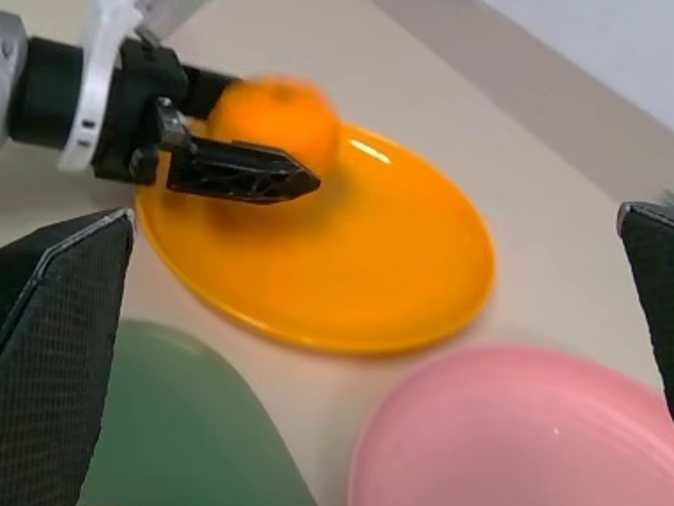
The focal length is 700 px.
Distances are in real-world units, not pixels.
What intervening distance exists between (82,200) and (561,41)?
1.881 ft

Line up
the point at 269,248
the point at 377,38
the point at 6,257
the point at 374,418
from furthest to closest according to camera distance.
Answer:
the point at 377,38 > the point at 269,248 > the point at 374,418 > the point at 6,257

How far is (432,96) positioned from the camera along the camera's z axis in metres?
0.606

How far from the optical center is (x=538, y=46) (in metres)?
0.773

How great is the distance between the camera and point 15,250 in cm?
7.6

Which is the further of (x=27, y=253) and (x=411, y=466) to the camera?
(x=411, y=466)

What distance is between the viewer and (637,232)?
97 millimetres

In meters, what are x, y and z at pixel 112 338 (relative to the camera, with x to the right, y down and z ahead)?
(-0.030, 0.011, 0.092)

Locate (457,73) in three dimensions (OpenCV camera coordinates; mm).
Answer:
(114, -171, 656)

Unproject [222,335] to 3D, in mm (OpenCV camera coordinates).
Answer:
(-53, 38, 325)

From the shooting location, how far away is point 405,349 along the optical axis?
0.349 metres

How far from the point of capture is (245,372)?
0.314 m

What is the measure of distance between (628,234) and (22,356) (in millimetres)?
79

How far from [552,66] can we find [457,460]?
555 millimetres

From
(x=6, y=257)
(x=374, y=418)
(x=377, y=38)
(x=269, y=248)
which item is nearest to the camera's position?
(x=6, y=257)

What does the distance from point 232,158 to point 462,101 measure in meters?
0.344

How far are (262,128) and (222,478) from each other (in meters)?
0.175

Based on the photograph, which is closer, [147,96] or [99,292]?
[99,292]

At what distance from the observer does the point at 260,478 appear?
276mm

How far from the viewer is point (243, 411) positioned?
0.297m

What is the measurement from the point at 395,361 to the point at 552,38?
0.541 m

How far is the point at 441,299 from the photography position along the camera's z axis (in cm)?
38.4
